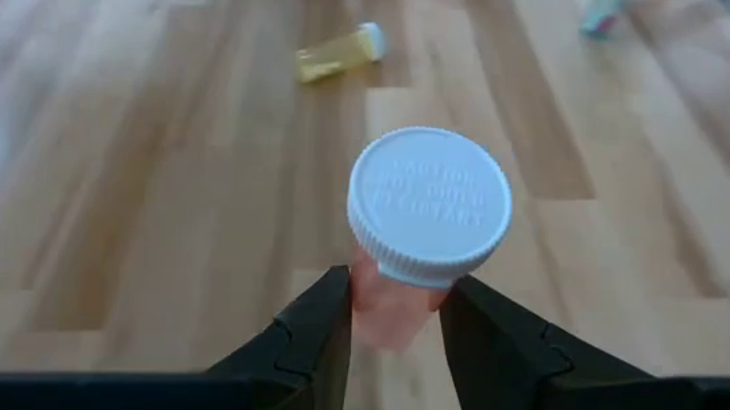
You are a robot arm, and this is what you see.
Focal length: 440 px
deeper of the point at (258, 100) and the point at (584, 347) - the point at (258, 100)
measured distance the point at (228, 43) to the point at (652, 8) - 34.8 centimeters
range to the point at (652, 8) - 36.5 centimeters
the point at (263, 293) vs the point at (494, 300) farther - the point at (263, 293)
